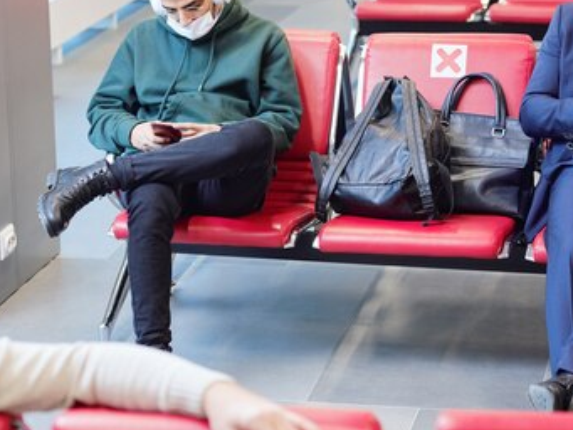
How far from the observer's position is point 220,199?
4774 mm

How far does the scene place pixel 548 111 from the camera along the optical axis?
4.59 metres

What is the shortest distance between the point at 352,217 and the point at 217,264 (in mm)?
1071

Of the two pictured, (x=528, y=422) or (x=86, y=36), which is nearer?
(x=528, y=422)

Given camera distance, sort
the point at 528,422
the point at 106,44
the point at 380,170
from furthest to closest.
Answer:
the point at 106,44, the point at 380,170, the point at 528,422

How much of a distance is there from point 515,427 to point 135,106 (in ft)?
9.42

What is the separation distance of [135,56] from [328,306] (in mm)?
1016

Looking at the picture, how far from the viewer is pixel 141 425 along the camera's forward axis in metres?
2.33

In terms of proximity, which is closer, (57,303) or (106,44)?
(57,303)

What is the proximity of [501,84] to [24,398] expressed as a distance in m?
2.81

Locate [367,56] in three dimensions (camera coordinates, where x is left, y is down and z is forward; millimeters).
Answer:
(-243, -478, 5104)

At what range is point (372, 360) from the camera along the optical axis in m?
4.84

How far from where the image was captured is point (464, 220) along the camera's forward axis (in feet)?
15.4

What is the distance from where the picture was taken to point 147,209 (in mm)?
4604

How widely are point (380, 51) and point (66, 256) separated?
144cm

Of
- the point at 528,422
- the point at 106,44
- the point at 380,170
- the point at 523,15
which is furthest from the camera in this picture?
the point at 106,44

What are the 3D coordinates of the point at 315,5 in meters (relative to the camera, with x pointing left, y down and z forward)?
(-0.18, -1.31, 10.62)

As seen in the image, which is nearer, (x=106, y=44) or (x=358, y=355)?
(x=358, y=355)

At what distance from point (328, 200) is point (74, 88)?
13.1ft

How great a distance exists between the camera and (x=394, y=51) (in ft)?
16.7

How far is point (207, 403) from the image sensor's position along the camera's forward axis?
7.54 ft

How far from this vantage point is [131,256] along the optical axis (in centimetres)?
460

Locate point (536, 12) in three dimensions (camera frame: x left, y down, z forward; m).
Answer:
(-1.04, -0.85, 7.10)
